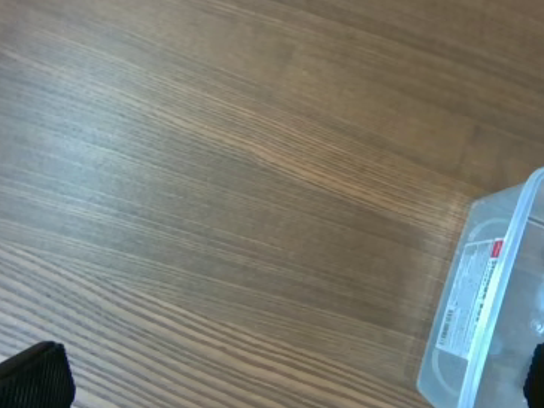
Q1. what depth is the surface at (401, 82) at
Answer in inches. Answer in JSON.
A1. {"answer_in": 15.5}

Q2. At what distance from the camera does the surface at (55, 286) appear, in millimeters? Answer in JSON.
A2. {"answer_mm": 356}

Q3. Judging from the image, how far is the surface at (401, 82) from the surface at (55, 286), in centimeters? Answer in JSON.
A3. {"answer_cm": 30.9}

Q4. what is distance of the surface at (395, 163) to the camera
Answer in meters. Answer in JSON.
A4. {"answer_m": 0.385}

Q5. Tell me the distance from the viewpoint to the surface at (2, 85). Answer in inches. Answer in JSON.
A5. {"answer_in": 14.5}

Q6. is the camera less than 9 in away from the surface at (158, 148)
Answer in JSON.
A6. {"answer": false}

